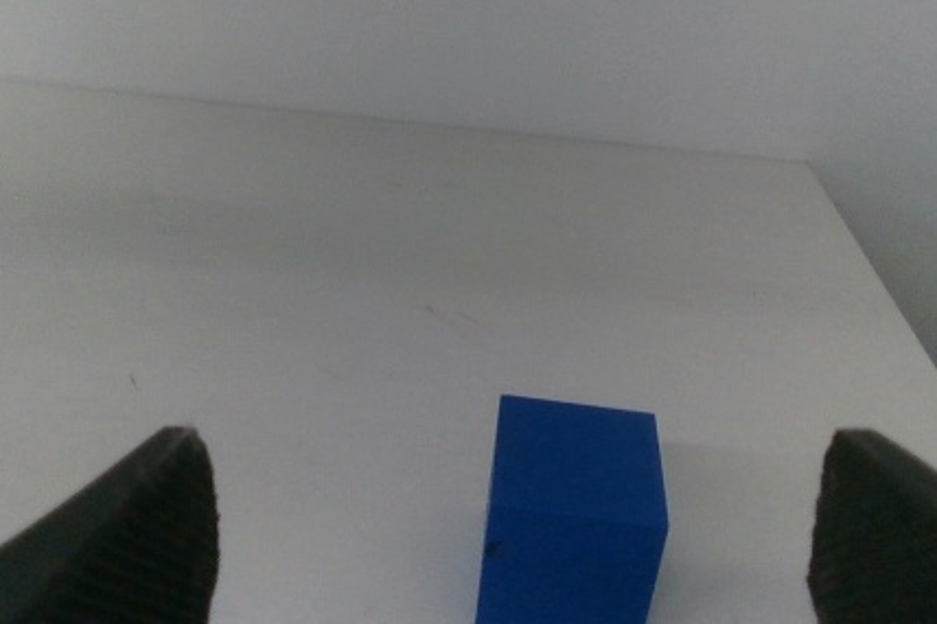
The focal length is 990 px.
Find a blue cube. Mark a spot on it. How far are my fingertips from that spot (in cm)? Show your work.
Where the fingertips would meet: at (514, 502), depth ~ 11.9 cm
Blue cube: at (576, 502), depth ~ 26.7 cm
Forward = object depth - fingertip depth = 26.7 - 11.9 = 14.8 cm
Right of the fingertips ~ 2.6 cm
Down from the fingertips ~ 4.0 cm
Distance = sqrt(forward**2 + right**2 + down**2) = sqrt(14.8**2 + 2.6**2 + 4.0**2) = 15.5 cm
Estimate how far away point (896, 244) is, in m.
0.678
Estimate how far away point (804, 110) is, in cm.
63.8
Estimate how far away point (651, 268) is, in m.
0.498
